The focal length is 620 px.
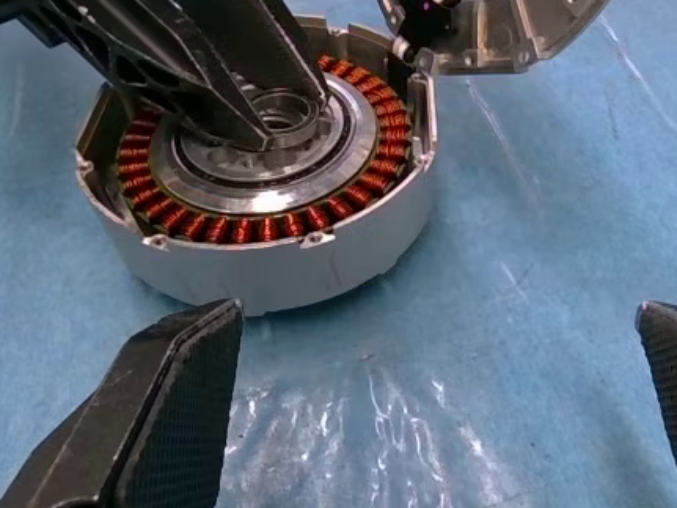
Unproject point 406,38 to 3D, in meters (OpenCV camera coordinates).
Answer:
(0.019, -0.060, 0.173)

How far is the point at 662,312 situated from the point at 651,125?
0.127m

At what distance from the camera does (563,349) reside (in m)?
0.150

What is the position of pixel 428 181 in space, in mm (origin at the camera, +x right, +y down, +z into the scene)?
(22, -17, 151)

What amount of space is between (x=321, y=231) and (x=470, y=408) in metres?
0.054

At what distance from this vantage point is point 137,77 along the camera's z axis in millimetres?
155

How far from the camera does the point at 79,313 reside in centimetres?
17.0

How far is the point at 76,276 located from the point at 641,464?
0.153 m

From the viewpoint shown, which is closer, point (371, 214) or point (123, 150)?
point (371, 214)

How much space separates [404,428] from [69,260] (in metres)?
0.108

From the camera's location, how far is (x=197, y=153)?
0.159 m

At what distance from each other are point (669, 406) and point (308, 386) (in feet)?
0.273

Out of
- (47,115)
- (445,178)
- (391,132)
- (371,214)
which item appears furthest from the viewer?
(47,115)

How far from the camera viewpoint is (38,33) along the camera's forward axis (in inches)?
7.06

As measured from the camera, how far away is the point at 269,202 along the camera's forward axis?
0.149 m

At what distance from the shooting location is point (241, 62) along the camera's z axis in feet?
0.564

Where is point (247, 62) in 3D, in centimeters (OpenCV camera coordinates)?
(-2.5, -5.2, 17.1)

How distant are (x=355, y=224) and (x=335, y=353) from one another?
37mm

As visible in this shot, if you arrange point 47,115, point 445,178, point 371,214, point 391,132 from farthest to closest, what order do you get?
point 47,115 > point 445,178 > point 391,132 > point 371,214

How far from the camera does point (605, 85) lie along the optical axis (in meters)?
0.211

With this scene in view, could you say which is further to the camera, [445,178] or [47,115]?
[47,115]

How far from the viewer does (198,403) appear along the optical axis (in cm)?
8.1

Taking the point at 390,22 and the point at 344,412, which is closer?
the point at 344,412
